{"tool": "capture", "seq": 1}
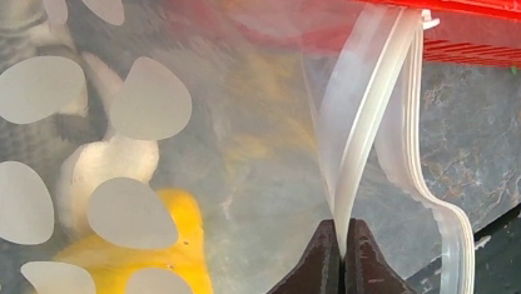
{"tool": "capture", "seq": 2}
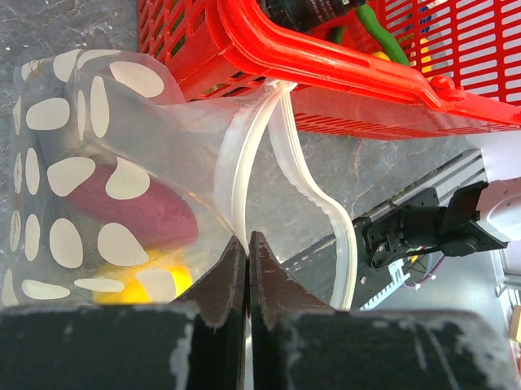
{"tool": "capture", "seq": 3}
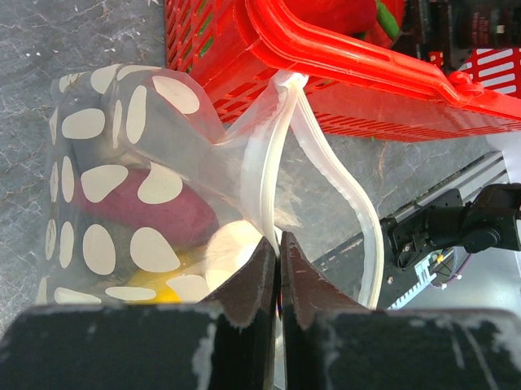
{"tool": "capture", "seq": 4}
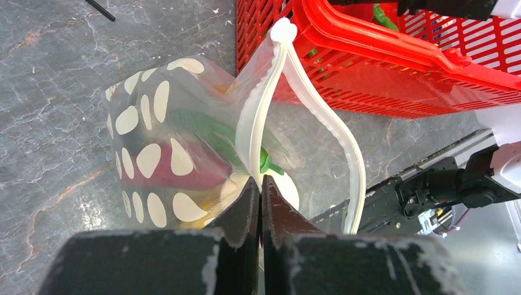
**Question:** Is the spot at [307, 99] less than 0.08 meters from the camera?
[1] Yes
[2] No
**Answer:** 2

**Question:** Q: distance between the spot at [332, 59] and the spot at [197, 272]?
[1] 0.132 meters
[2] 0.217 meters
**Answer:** 2

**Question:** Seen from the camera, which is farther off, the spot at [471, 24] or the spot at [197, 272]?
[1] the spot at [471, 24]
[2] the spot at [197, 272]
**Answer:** 1

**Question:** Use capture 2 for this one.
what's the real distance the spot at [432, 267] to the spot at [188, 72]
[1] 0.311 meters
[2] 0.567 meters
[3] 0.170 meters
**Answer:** 2

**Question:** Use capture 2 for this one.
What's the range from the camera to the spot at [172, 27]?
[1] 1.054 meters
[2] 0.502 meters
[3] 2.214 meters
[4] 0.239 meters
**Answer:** 4

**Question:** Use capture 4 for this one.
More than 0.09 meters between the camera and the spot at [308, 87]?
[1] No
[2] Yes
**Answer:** 2

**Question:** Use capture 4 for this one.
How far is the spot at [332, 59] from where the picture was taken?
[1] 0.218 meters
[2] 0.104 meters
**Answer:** 1

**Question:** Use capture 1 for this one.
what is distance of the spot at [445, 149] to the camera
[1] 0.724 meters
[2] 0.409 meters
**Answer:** 2

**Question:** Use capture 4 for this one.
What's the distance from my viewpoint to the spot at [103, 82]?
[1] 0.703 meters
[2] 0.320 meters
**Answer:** 2

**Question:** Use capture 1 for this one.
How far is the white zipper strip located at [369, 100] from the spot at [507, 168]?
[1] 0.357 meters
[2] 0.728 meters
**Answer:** 1

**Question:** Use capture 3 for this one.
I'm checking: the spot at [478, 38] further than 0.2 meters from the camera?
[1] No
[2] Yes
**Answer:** 2

